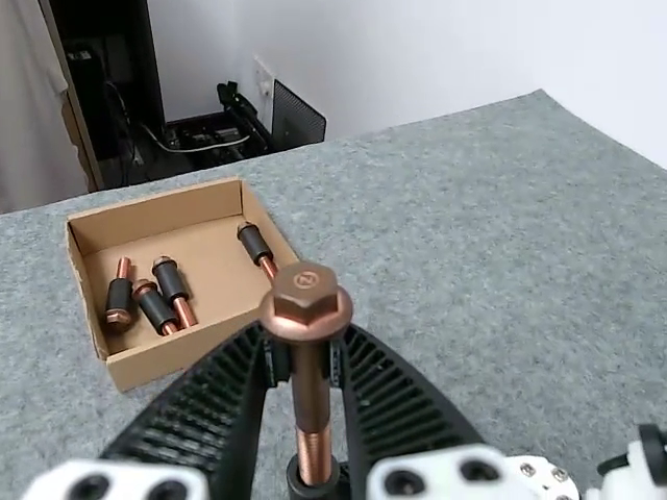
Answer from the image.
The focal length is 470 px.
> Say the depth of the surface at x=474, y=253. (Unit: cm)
46.2 cm
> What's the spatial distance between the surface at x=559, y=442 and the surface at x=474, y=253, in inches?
7.4 in
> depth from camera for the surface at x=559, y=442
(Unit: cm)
32.0 cm
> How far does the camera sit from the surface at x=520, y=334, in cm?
38.9 cm
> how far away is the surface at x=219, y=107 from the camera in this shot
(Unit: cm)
177.9 cm
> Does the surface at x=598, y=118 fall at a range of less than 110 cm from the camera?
Yes
